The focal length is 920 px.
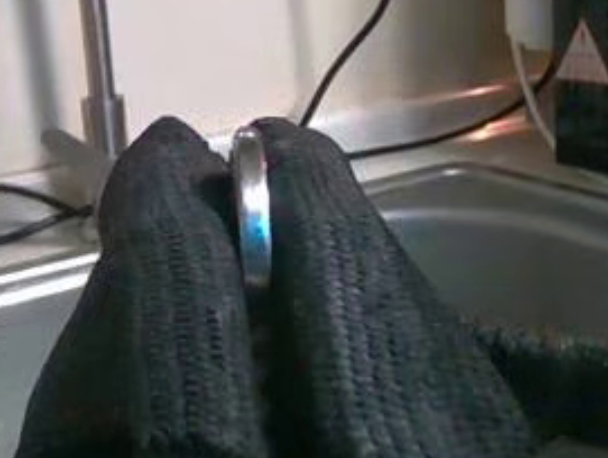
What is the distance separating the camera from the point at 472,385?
66mm

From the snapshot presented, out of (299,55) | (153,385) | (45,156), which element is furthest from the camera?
(299,55)

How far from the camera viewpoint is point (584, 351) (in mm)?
251

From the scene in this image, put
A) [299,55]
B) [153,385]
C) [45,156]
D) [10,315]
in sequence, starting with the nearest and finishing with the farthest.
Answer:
1. [153,385]
2. [10,315]
3. [45,156]
4. [299,55]

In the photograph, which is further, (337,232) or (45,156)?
(45,156)

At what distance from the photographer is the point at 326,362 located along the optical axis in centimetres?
6.5

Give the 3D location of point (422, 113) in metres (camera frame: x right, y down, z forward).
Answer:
(0.095, -0.095, 0.756)

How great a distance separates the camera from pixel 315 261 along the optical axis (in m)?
0.07

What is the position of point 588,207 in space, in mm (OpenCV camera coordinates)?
(173, -15, 594)

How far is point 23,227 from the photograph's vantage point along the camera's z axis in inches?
22.25

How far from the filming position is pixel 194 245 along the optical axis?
73 mm

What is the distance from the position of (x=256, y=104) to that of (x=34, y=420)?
0.63 m

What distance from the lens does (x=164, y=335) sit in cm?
6.4

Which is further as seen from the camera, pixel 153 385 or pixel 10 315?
pixel 10 315

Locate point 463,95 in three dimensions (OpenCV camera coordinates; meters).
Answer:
(0.131, -0.112, 0.774)

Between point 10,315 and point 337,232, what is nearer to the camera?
point 337,232

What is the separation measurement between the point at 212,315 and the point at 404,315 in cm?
1.4

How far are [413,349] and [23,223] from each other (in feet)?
1.77

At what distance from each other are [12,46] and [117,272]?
21.02 inches

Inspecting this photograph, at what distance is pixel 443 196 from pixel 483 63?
0.20m

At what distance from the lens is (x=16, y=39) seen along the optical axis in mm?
560

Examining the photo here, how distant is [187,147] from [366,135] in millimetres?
649

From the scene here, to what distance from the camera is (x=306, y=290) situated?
0.07 metres
